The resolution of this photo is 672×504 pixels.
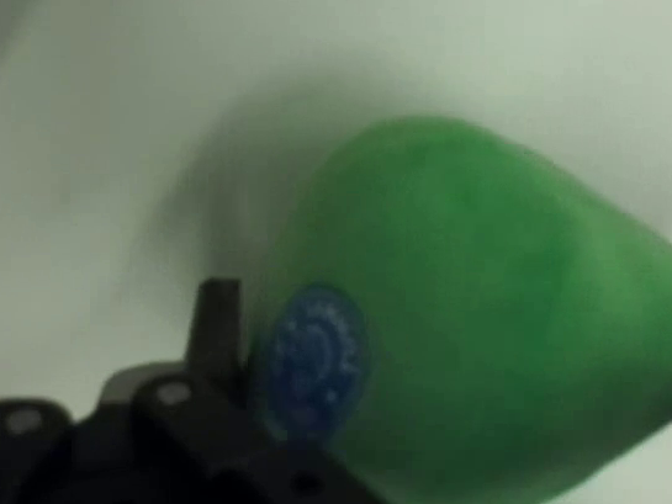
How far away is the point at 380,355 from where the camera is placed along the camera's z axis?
0.13 meters

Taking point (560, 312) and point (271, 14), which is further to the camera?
point (271, 14)

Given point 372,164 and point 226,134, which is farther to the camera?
point 226,134

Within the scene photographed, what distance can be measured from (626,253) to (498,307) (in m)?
0.02

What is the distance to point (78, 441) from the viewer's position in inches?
4.54

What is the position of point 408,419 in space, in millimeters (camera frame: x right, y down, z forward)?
(10, 23, 127)

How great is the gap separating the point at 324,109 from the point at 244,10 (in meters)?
0.02

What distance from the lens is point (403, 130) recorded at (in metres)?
0.15

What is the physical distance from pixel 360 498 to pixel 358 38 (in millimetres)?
91

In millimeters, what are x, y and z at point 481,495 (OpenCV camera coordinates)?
(20, 34, 132)

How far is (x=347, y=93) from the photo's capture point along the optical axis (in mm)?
163

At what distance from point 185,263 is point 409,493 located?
0.06 m

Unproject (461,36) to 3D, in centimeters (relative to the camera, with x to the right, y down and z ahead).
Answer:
(2.2, -3.9, 16.2)

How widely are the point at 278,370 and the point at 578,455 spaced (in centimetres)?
4.4

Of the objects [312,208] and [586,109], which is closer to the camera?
[312,208]

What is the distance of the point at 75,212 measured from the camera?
0.541 feet

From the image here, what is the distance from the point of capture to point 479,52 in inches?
6.43

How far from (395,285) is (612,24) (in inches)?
2.80

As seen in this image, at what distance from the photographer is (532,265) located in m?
0.13

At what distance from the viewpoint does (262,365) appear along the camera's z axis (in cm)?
13.5

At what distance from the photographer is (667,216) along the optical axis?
0.18 m
